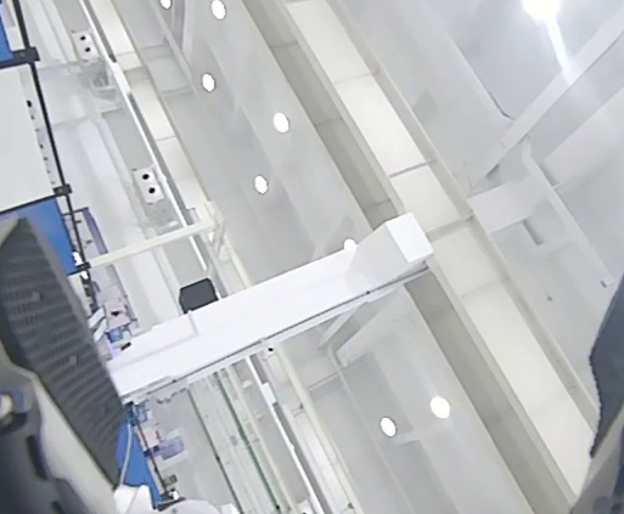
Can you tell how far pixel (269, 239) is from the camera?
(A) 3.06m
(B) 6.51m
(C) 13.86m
B
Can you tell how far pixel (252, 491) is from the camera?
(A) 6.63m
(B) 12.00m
A
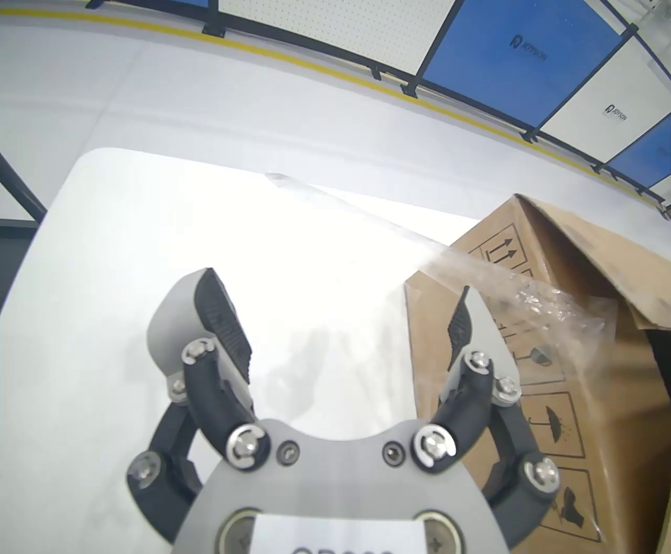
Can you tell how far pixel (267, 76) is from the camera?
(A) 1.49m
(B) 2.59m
A
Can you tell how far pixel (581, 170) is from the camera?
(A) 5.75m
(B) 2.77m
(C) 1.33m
B
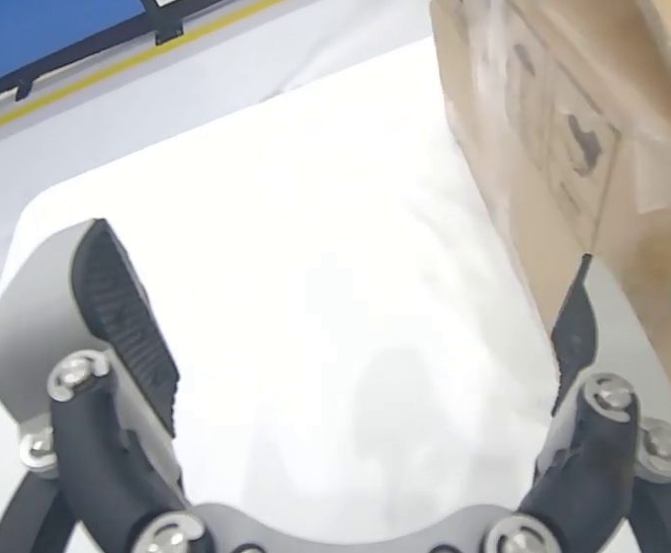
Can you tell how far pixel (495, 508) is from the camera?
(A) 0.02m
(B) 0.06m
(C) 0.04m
B
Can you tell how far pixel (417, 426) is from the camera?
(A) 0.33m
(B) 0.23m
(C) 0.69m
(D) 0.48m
B
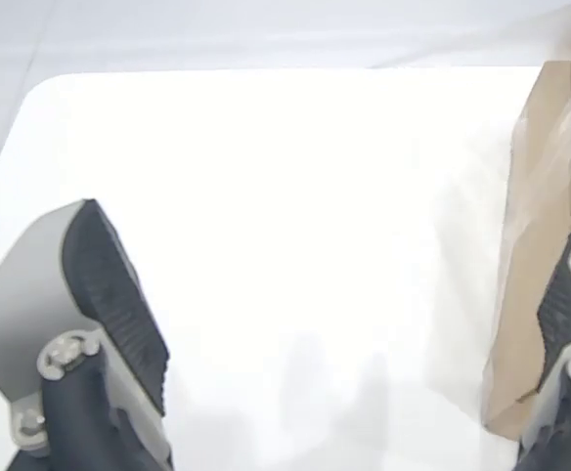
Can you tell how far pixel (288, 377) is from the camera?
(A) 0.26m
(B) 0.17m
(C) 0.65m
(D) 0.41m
A
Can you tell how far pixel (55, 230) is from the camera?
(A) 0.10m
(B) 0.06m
A
